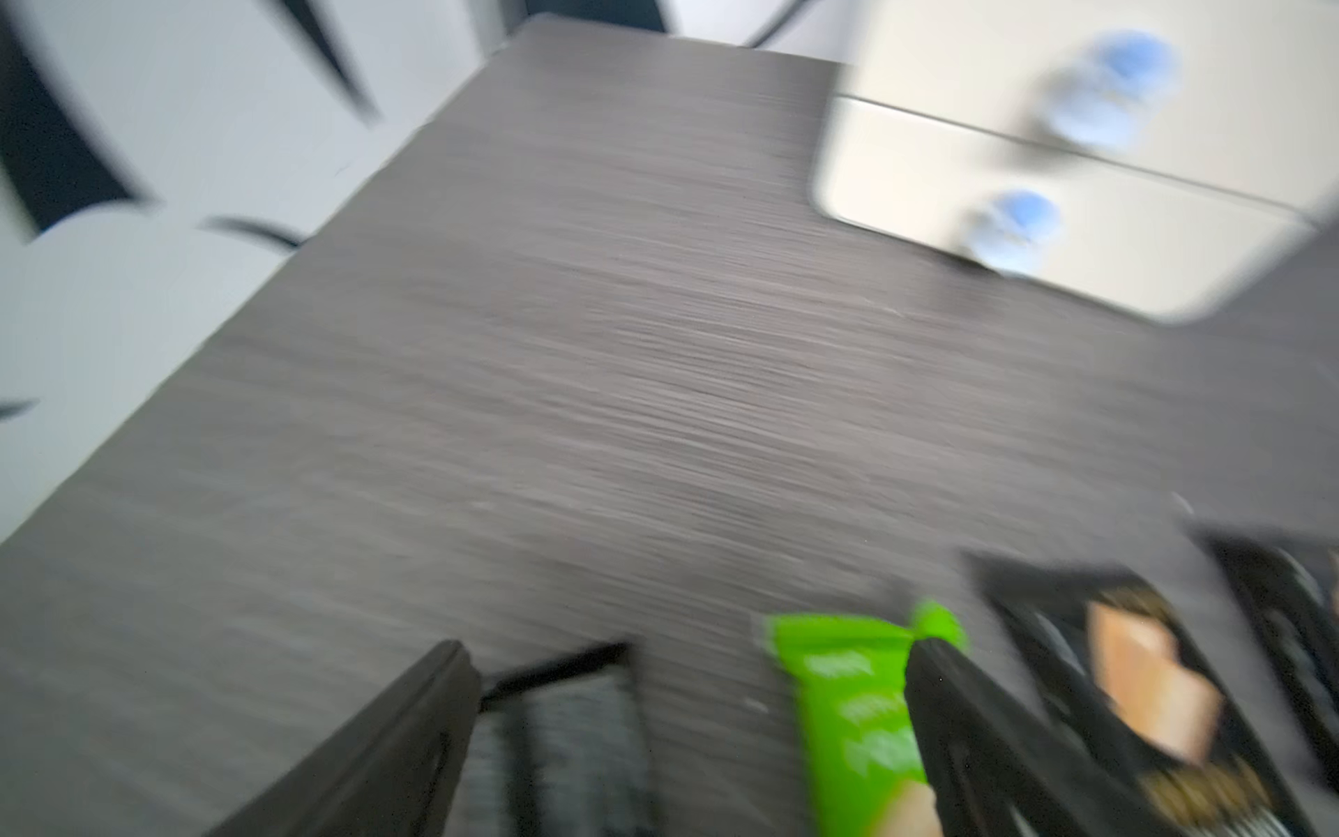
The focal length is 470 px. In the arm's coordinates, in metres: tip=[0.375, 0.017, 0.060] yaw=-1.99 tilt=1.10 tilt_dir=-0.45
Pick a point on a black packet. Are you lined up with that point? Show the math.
Black packet: pixel (1224, 797)
Spot straight below the gripper: (668, 700)
Offset right in the picture ≈ 0.135 m
Offset up in the picture ≈ -0.021 m
Picture right, in the arm's axes = (cos(yaw), sin(yaw)) = (cos(-1.99), sin(-1.99)) = (-0.407, -0.913)
Picture up, in the arm's axes = (-sin(yaw), cos(yaw)) = (0.913, -0.407)
Move = offset right × picture right + offset up × picture up = 0.135 × (-0.407, -0.913) + (-0.021) × (0.913, -0.407) = (-0.074, -0.115) m
Target = tip + move = (0.375, 0.017) + (-0.074, -0.115) = (0.301, -0.098) m
Distance to move = √((-0.074)² + (-0.115)²) = 0.137 m
Lined up (within 0.02 m)? 0.137 ≥ 0.02, so no
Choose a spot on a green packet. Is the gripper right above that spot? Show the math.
Green packet: pixel (844, 655)
Spot straight below the gripper: (668, 700)
Offset right in the picture ≈ 0.048 m
Offset up in the picture ≈ 0.008 m
Picture right, in the arm's axes = (cos(yaw), sin(yaw)) = (cos(-1.99), sin(-1.99)) = (-0.407, -0.913)
Picture up, in the arm's axes = (-sin(yaw), cos(yaw)) = (0.913, -0.407)
Move = offset right × picture right + offset up × picture up = 0.048 × (-0.407, -0.913) + 0.008 × (0.913, -0.407) = (-0.012, -0.047) m
Target = tip + move = (0.375, 0.017) + (-0.012, -0.047) = (0.363, -0.030) m
Distance to move = √((-0.012)² + (-0.047)²) = 0.049 m
Lined up (within 0.02 m)? 0.049 ≥ 0.02, so no
